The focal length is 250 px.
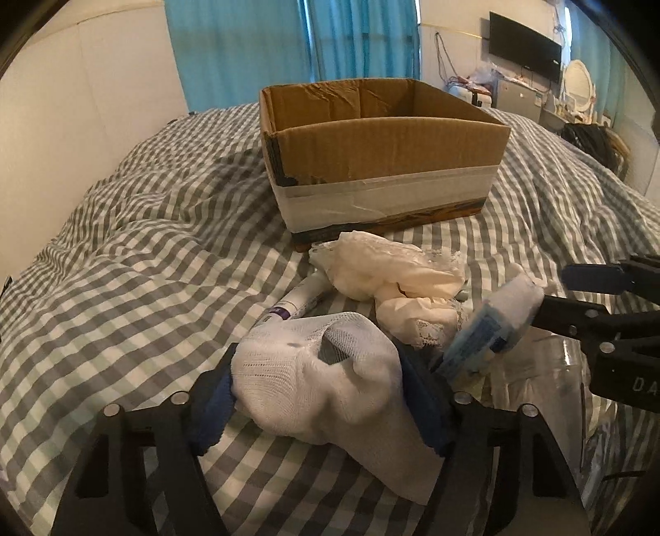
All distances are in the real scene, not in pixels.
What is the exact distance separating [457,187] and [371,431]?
21.1 cm

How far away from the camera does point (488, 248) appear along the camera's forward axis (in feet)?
0.68

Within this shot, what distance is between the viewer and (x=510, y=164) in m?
0.28

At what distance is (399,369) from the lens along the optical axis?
9.4 centimetres

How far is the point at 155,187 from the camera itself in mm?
300

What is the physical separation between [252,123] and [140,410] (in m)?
0.56

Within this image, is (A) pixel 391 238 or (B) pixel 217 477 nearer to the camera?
(B) pixel 217 477

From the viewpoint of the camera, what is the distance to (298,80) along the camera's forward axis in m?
1.46

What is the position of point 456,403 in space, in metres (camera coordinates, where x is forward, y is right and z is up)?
(0.068, 0.045, -0.040)

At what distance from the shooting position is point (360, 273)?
0.15 m

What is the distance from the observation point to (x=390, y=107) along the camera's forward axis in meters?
0.29

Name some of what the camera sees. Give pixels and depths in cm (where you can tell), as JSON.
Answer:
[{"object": "wall television", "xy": [524, 45]}, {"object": "open cardboard box", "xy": [388, 136], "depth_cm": 14.5}, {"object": "white sock", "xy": [322, 384], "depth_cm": 8.9}, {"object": "purple-labelled tube", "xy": [289, 305], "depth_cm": 16.0}]

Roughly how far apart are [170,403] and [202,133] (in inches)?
22.95

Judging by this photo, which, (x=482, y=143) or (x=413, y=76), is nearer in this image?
(x=482, y=143)

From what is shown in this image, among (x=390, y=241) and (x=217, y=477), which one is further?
(x=390, y=241)

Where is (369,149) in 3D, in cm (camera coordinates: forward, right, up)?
(15.0, 3.3, 8.8)

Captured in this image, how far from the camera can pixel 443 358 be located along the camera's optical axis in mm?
115
